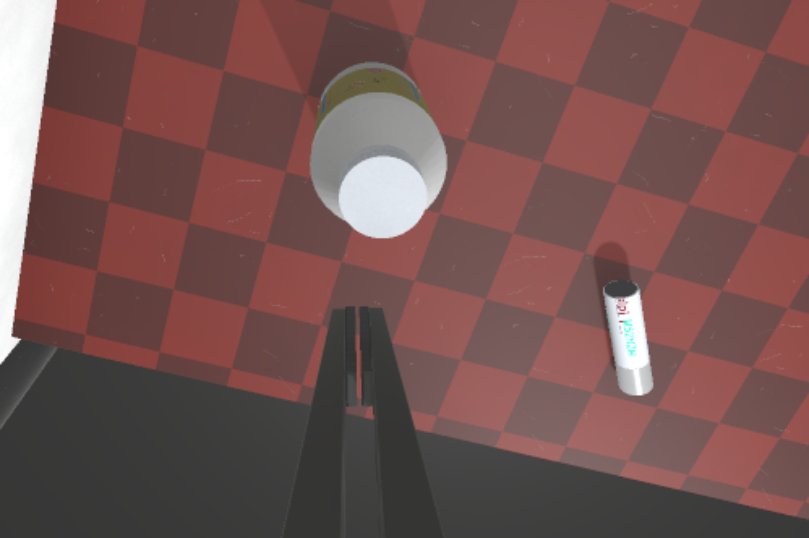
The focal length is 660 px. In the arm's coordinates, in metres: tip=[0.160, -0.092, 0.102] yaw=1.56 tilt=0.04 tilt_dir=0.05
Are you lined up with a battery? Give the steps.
Battery: at (628, 336)
Spot straight below the gripper: (354, 216)
Error right in the picture ≈ 0.145 m
Error up in the picture ≈ -0.113 m
Picture right, in the arm's axes = (cos(yaw), sin(yaw)) = (cos(1.56), sin(1.56)) = (0.011, 1.000)
Picture up, in the arm's axes = (-sin(yaw), cos(yaw)) = (-1.000, 0.011)
Move = error right × picture right + error up × picture up = 0.145 × (0.011, 1.000) + (-0.113) × (-1.000, 0.011) = (0.115, 0.144) m
New position = tip + move = (0.160, -0.092) + (0.115, 0.144) = (0.275, 0.052) m
Length of the move = √(0.115² + 0.144²) = 0.184 m
Lined up (within 0.02 m)? 0.184 ≥ 0.02, so no
